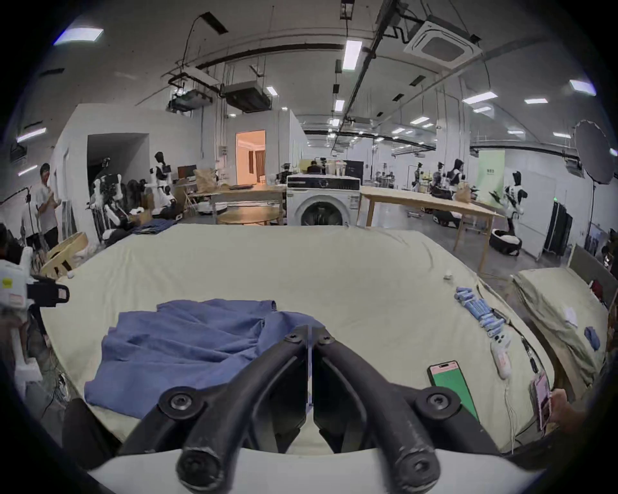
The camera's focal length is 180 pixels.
[INFO] the surface at (277, 186) / the surface at (431, 301) distance (inches): 61
[INFO] the surface at (255, 319) observed depth (inches): 14
[INFO] the surface at (351, 152) camera range (inches): 275
[INFO] the surface at (237, 192) distance to camera (inches): 59
[INFO] depth order the surface at (277, 186) vs the surface at (431, 301) - farther: surface at (277, 186)
